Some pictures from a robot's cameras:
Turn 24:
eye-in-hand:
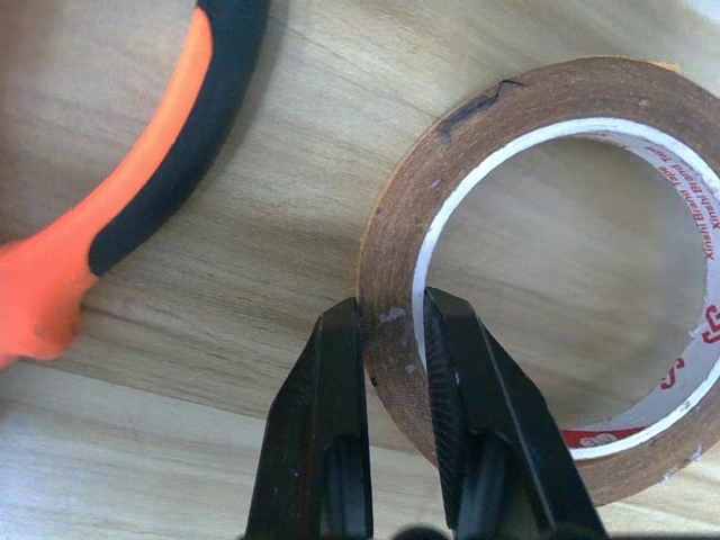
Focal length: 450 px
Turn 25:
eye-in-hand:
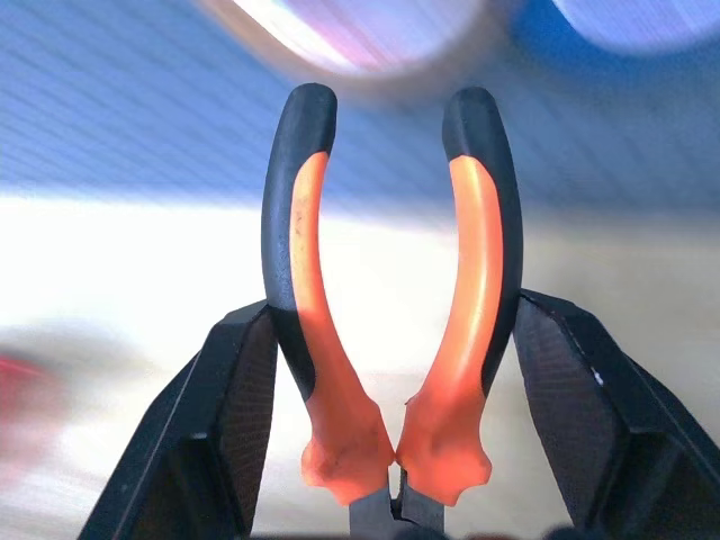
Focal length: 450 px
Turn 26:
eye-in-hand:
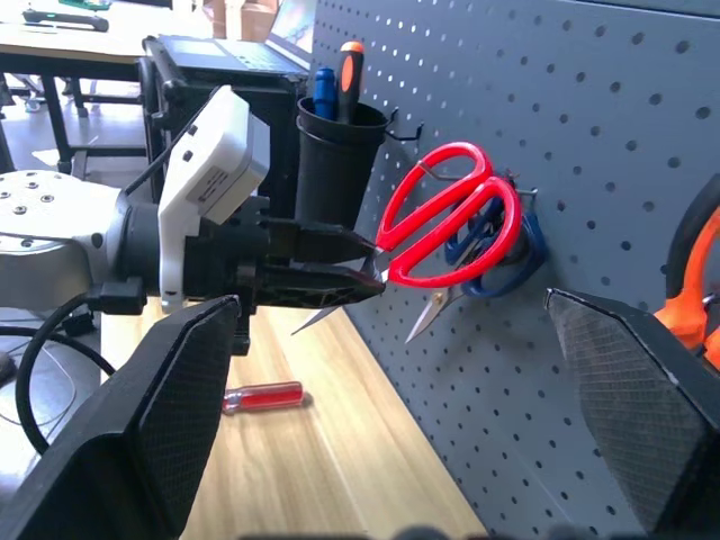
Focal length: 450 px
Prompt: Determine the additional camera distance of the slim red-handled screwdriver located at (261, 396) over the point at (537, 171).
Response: 15.9 centimeters

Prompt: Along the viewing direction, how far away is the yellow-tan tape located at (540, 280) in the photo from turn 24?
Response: 12.1 centimeters

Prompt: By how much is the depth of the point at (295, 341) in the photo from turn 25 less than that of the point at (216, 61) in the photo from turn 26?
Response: 69.4 centimeters

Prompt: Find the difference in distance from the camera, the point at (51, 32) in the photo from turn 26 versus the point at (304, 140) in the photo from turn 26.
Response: 82.6 centimeters

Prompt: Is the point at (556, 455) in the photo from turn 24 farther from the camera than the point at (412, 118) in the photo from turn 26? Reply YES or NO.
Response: NO

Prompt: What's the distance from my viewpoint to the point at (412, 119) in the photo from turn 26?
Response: 40.0 centimeters

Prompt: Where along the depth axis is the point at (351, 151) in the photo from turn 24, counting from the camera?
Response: 10.2 centimeters

